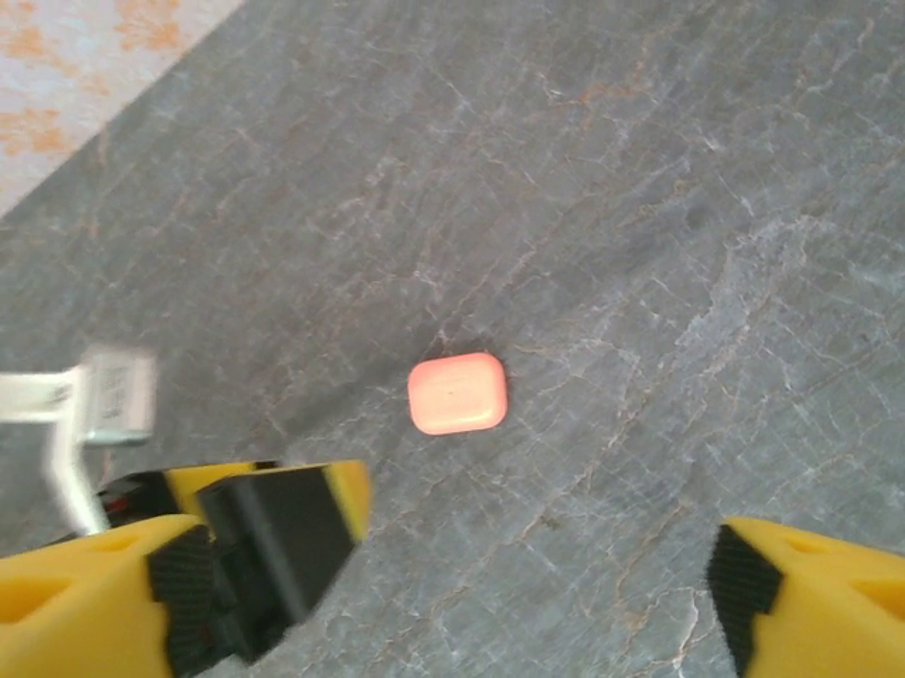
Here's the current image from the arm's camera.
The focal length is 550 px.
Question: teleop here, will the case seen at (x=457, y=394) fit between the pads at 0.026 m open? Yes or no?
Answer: no

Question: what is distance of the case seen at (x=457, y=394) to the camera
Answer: Roughly 32 cm.

